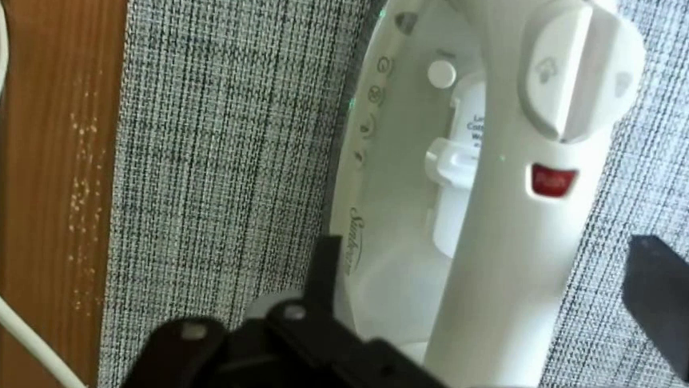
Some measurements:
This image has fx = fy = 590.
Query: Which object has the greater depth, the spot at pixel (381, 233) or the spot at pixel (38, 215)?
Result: The spot at pixel (38, 215)
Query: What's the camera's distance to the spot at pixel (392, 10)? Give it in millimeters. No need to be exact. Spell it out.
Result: Two hundred nineteen millimetres
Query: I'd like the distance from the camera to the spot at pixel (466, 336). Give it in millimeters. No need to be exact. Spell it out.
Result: One hundred seventy-eight millimetres
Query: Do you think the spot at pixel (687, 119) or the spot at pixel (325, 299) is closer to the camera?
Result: The spot at pixel (325, 299)
